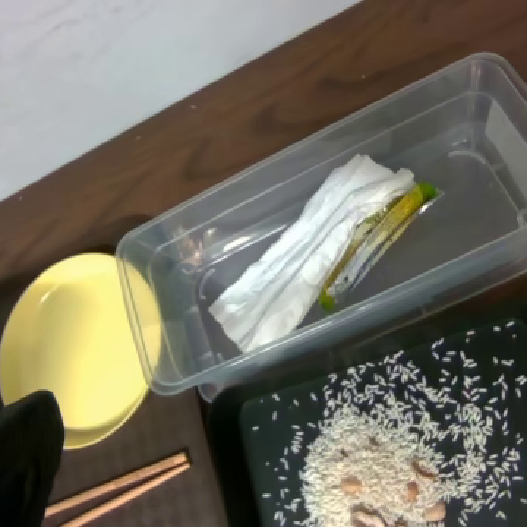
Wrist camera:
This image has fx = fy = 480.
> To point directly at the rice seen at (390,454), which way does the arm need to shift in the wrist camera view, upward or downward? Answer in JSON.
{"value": "down"}
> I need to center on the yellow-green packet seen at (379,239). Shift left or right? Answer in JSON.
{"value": "right"}
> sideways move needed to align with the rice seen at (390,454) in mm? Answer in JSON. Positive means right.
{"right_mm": 76}
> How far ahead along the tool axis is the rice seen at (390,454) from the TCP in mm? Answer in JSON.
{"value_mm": 199}
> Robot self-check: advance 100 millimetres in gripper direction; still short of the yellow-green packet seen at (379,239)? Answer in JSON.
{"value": true}
